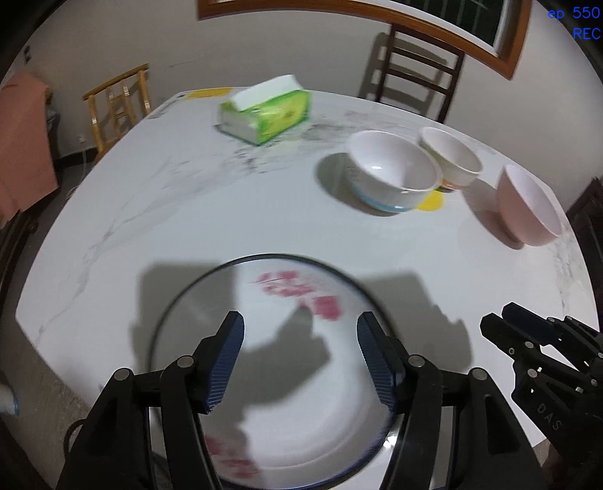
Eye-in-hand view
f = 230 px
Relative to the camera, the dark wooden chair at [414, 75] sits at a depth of 73.6 centimetres.
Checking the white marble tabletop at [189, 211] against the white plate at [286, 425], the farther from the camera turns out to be the white marble tabletop.
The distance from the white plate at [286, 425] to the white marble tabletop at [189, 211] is 24.8 centimetres.
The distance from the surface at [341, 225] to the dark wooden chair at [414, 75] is 106.3 centimetres.
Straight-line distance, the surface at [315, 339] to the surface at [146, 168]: 35.8 centimetres.
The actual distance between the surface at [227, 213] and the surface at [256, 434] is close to 22.4 centimetres.
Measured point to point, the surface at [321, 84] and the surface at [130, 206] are 102.2 centimetres apart.
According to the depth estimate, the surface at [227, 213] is 25.3 centimetres from the camera.
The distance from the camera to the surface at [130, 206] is 25.7 centimetres.
